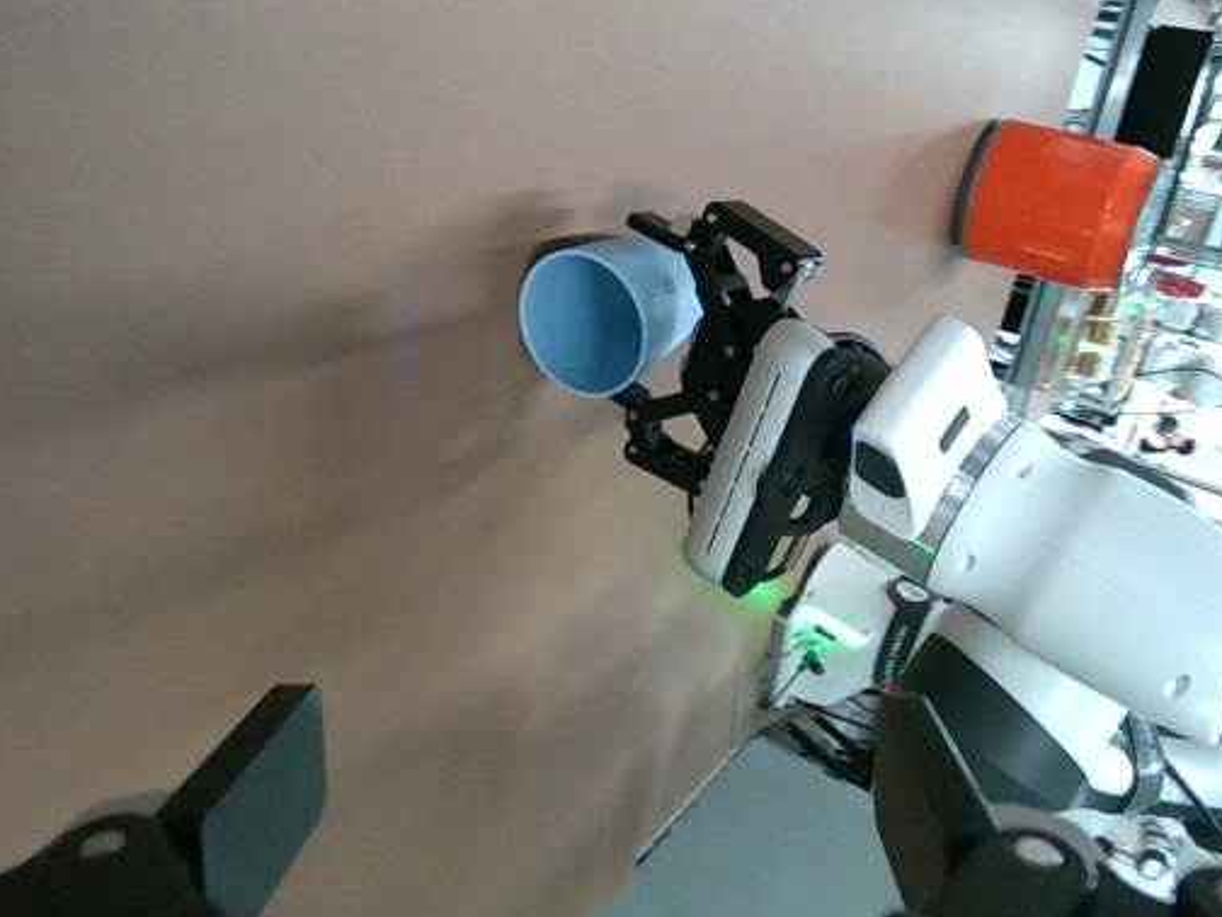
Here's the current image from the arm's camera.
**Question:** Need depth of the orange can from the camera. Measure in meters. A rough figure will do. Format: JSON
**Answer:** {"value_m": 1.12}

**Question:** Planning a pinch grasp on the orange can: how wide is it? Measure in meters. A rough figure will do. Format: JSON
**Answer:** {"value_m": 0.20}

